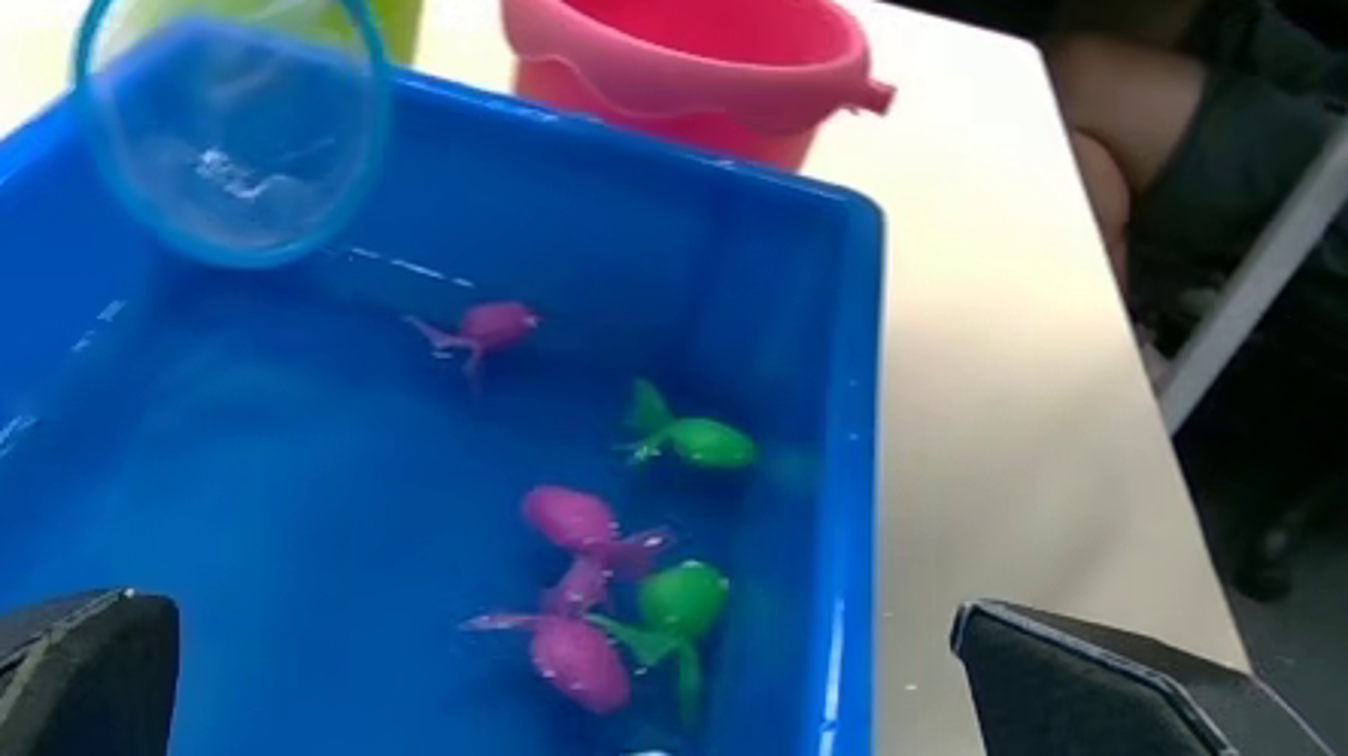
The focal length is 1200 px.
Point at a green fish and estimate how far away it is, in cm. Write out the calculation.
Location: (705, 441)
Opposite edges: (629, 421), (735, 429)
Apparent size = √((735 - 629)² + (429 - 421)²) = 106 px
True size ≈ 2.9 cm
Distance = focal length · true size / apparent size = 1200 · 2.9 / 106 = 32.8 cm
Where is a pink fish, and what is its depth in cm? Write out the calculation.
Location: (578, 660)
Opposite edges: (510, 613), (627, 694)
Apparent size = √((627 - 510)² + (694 - 613)²) = 142 px
True size ≈ 3.1 cm
Distance = focal length · true size / apparent size = 1200 · 3.1 / 142 = 26.2 cm
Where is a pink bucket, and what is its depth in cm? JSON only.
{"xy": [760, 77], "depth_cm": 33.2}
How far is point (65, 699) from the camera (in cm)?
7.0
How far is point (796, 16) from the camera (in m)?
0.403
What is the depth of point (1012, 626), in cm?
9.0
